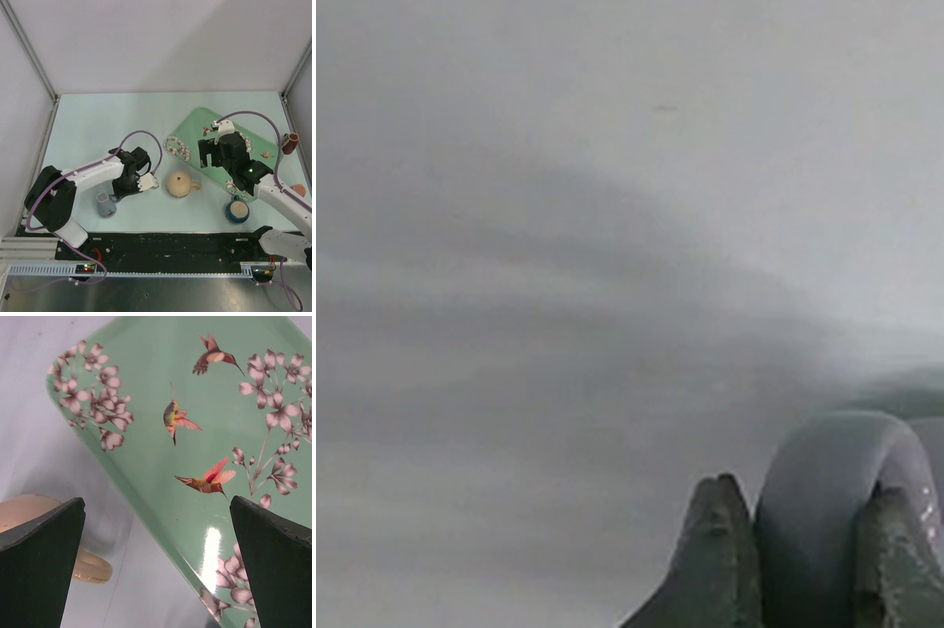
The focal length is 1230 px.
Range to pixel 725,409, in cm? Round it. Just the number.
20
Camera distance of pixel 650,246, in cm? Round it. Just the number.
17
Quick one: depth of pixel 898,167, in cm? Round it. Just the number.
15
Say the depth of pixel 850,469. Give it in cm. Round it. Just the number.
13
Where along the depth axis is pixel 644,362, counting from the camera, in cm? Round it. Just the number.
19
Estimate the distance that separates pixel 644,362 and pixel 879,73. Give it in cm. Round it. Just the number.
7
Range to pixel 879,73, in cm? Round it. Just the number.
14
